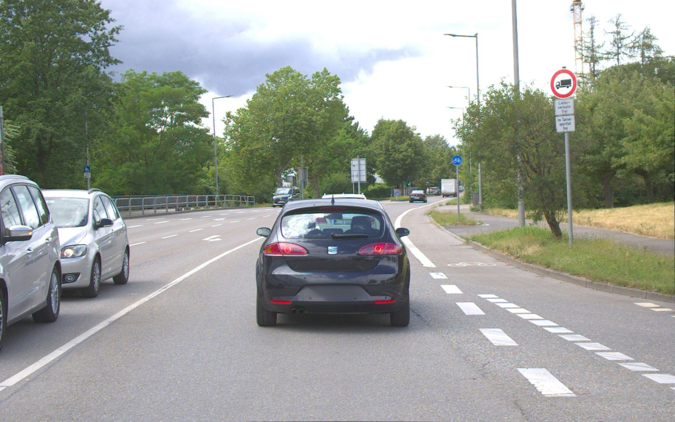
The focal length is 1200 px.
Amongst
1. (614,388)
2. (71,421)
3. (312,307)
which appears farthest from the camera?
(312,307)

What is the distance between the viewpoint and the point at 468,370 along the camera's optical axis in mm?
10435

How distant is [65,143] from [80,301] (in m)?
56.4

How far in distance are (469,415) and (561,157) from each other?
733 inches

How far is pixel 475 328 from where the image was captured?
44.9 ft

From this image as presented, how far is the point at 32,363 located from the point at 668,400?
550cm

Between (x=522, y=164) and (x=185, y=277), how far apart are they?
8298 mm

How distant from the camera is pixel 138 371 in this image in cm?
1026

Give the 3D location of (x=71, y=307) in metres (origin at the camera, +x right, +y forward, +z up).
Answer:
(-3.46, 15.78, -1.31)

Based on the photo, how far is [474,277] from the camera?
21451 mm

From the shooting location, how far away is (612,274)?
1878cm

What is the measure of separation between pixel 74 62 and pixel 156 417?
62.4 metres

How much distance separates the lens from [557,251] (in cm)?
2410

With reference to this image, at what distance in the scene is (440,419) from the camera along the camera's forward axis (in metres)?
8.29

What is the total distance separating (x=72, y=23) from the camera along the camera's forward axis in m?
68.9

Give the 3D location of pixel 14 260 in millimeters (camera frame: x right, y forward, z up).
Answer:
(-3096, 11643, -518)

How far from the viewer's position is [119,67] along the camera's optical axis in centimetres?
7494

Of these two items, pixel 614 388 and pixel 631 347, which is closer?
pixel 614 388

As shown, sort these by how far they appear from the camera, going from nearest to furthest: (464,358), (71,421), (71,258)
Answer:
(71,421), (464,358), (71,258)

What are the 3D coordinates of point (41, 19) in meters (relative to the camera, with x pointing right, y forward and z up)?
(-18.56, 76.04, 11.77)

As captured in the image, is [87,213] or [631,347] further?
[87,213]

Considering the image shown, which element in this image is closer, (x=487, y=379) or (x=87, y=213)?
(x=487, y=379)

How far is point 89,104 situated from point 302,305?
183 ft
